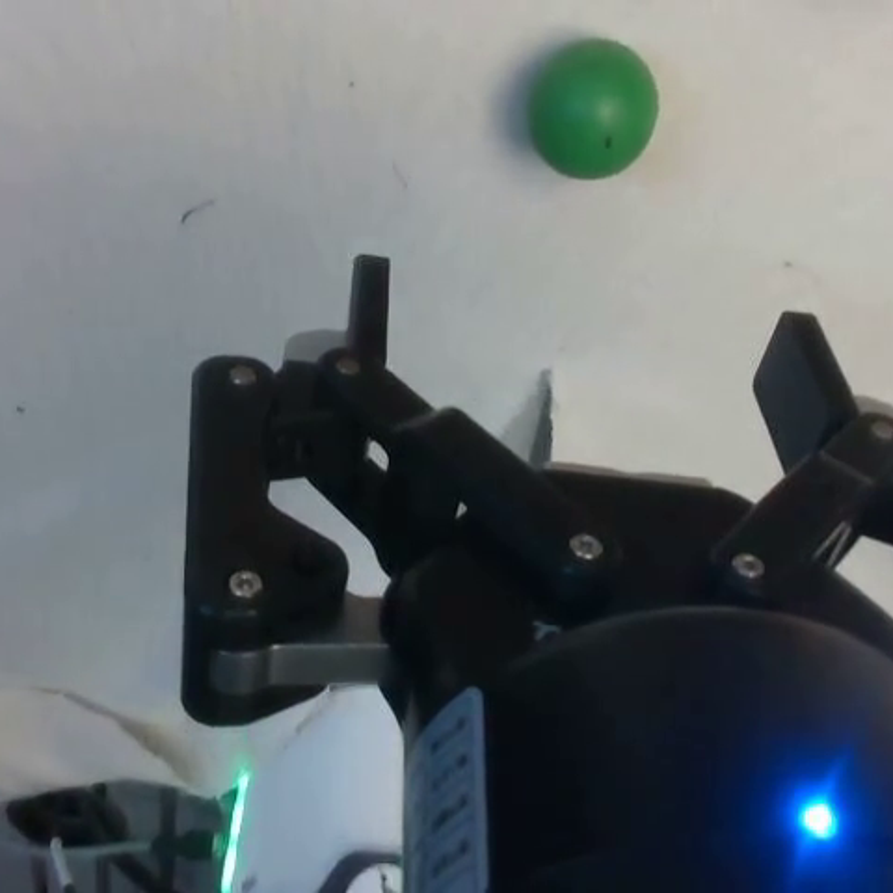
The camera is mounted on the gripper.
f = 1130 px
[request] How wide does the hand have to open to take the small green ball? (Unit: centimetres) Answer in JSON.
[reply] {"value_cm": 4.1}
